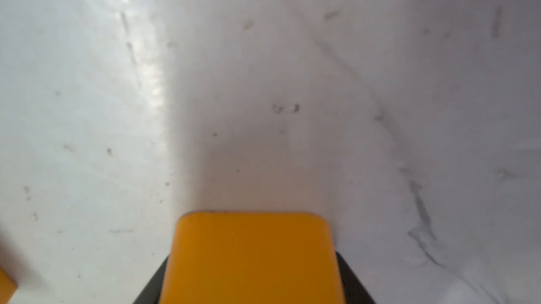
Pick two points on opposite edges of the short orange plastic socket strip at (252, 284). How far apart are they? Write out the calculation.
Physical size ~ 4.6 cm
Edge pixels: (163, 284), (342, 284)
Size in the image = 342 - 163 = 179 px
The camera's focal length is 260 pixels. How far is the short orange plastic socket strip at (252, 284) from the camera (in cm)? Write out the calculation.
Depth = focal length * physical size / size in the image = 260 * 4.6 / 179 = 6.7 cm
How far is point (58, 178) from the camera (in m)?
0.072
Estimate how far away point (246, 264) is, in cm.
7.0
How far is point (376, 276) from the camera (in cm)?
10.2
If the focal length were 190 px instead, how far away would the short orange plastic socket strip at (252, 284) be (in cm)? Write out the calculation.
Depth = focal length * physical size / size in the image = 190 * 4.6 / 179 = 4.9 cm
